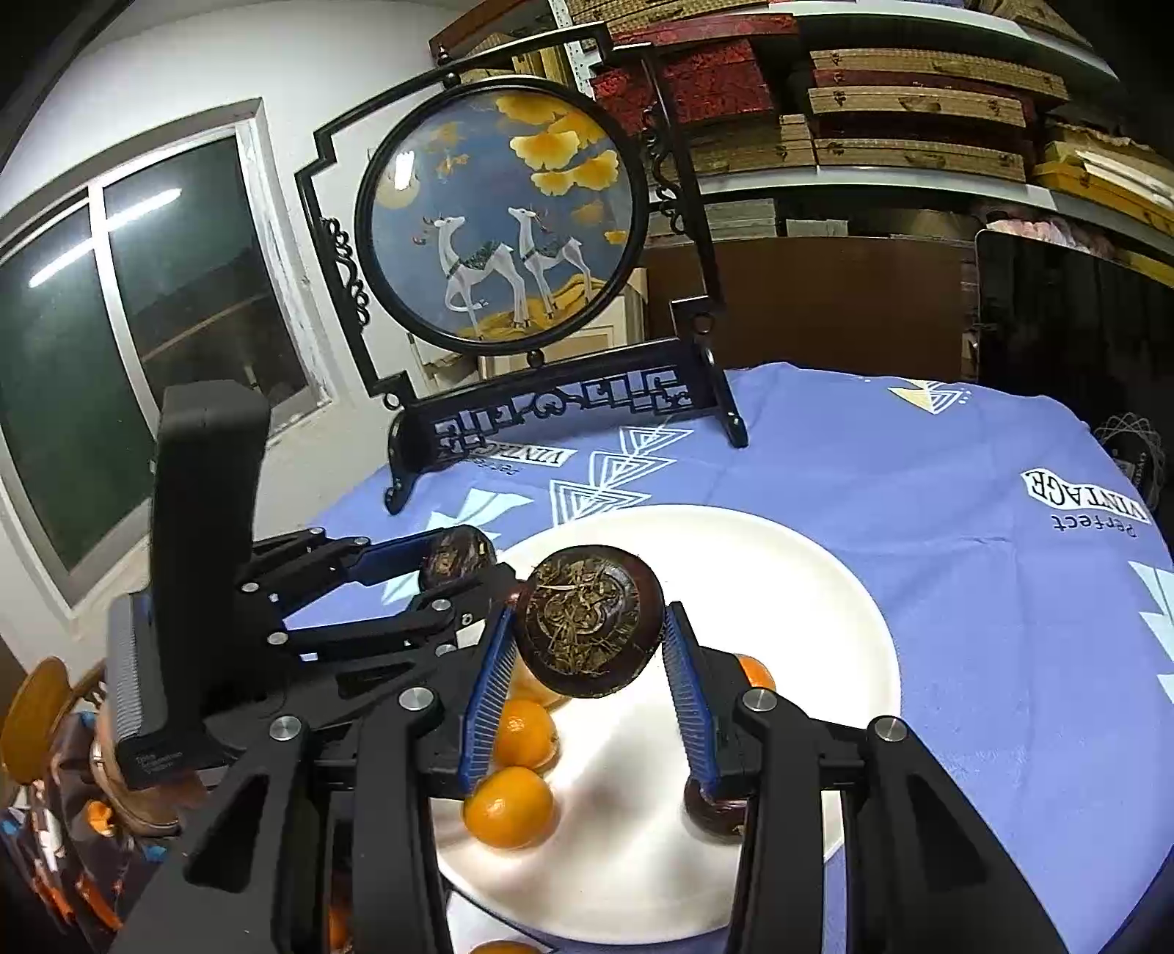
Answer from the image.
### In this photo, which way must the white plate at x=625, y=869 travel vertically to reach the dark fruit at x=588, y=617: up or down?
up

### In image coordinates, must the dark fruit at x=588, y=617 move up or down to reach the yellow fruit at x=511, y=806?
down

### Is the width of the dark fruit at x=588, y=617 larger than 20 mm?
yes

